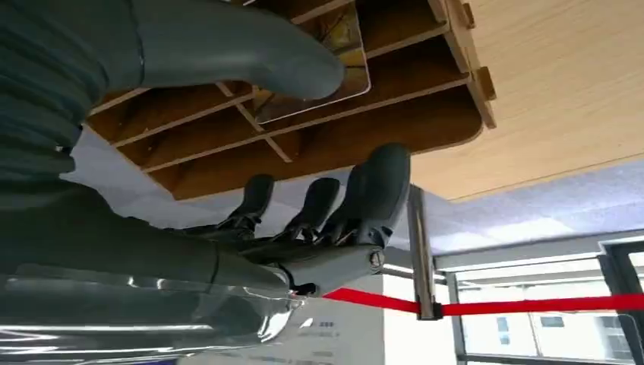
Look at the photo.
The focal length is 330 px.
What distance is there between the surface at (198, 90) and the surface at (156, 93)? 43 millimetres
Give the depth of the surface at (156, 93) relative to the camera. 231 millimetres
Range to the surface at (198, 90)? 210 millimetres
Where along the depth axis is the surface at (235, 182), counting from the camera? 238 millimetres
